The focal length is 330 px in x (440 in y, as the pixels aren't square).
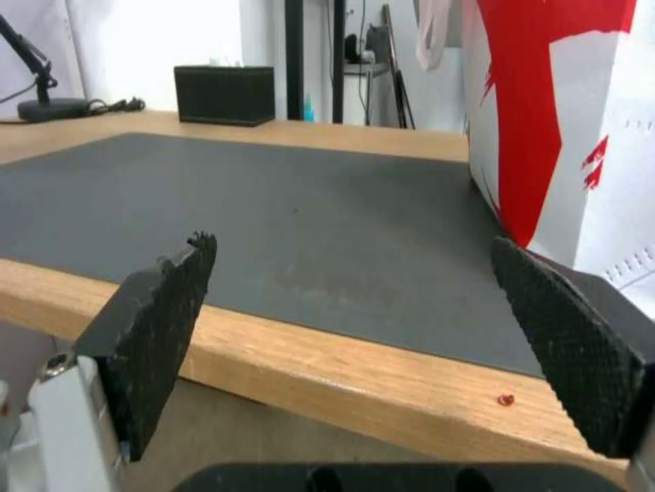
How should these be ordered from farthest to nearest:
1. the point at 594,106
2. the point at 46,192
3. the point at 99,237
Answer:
the point at 46,192
the point at 99,237
the point at 594,106

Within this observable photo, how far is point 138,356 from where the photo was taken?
7.7 cm

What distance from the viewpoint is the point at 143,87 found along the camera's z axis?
3.145ft

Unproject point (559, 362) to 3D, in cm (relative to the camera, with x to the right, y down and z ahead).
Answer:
(6.4, 2.5, 9.1)

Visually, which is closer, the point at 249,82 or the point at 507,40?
the point at 507,40

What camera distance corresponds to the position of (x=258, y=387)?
205 millimetres

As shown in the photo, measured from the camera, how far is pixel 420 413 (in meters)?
0.18

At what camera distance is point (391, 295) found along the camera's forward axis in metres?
0.25

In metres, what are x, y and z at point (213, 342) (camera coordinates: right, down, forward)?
(-0.073, 0.048, 0.212)

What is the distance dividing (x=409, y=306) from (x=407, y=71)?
285.7 centimetres

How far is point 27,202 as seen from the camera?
0.38 meters

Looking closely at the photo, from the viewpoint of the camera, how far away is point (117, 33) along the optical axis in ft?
3.06

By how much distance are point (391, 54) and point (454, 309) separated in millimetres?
2525

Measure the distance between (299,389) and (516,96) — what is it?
0.21 meters

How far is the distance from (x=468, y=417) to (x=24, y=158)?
0.67 meters

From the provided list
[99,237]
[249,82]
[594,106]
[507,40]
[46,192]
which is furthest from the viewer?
[249,82]

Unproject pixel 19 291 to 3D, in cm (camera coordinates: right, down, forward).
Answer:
(-23.6, 2.8, 25.3)

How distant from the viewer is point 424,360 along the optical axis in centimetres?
20.1

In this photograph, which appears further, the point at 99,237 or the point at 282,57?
the point at 282,57

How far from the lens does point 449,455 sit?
18.1 cm

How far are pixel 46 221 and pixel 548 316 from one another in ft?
1.40

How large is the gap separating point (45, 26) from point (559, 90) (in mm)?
1243

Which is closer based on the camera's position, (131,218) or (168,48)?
(131,218)
